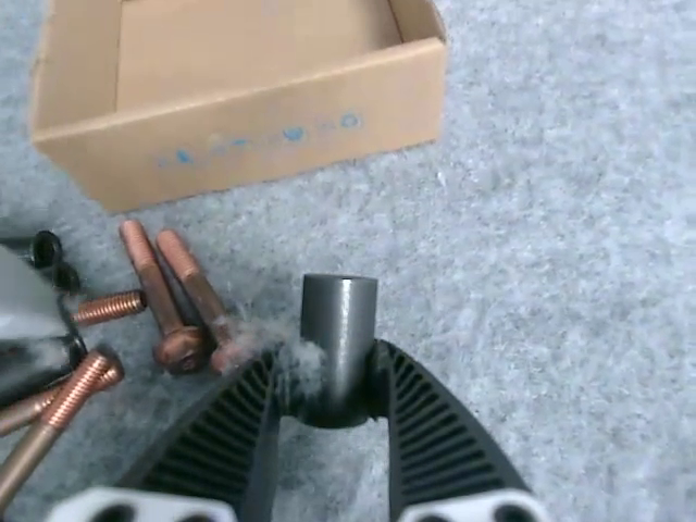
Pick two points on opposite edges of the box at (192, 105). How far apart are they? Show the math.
Physical size ≈ 15.6 cm
Edges: (32, 105), (442, 105)
Apparent size = 442 - 32 = 410 px
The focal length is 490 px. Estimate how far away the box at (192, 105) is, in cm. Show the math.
Depth = focal length · physical size / apparent size = 490 · 15.6 / 410 = 18.6 cm
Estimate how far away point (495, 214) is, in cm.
19.9
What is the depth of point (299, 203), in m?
0.212
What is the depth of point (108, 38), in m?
0.256
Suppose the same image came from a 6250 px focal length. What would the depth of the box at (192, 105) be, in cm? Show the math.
Depth = focal length · physical size / apparent size = 6250 · 15.6 / 410 = 237.8 cm
